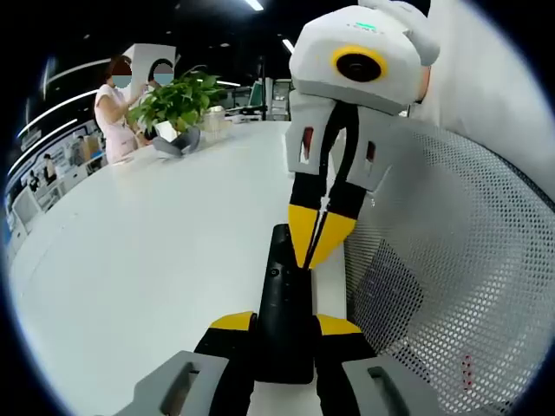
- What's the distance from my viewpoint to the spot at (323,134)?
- 11.2cm
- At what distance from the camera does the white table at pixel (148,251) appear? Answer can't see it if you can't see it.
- 16.8cm
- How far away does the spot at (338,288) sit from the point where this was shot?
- 14.8cm
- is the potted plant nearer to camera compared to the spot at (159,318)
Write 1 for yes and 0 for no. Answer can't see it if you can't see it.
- 0
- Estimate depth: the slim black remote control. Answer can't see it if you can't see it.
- 12.6cm
